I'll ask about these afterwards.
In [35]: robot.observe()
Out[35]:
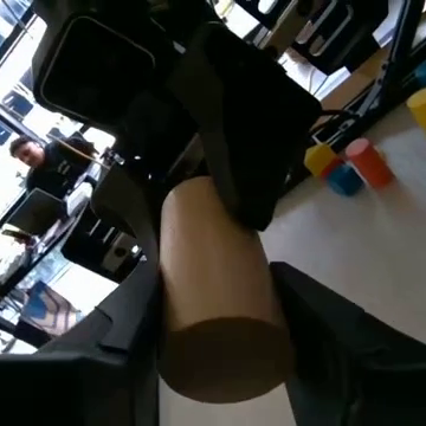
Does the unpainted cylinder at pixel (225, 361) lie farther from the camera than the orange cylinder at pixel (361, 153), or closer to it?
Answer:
closer
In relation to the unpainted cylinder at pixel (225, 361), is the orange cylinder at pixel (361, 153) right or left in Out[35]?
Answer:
right
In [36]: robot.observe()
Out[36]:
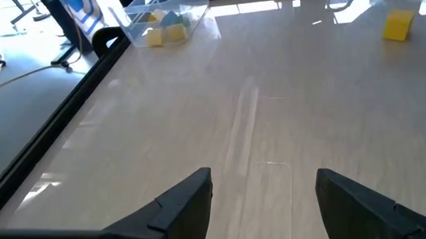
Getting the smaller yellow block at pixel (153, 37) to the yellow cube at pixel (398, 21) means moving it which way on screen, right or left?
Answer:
right
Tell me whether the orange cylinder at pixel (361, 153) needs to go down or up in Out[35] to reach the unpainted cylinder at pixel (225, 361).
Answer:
down
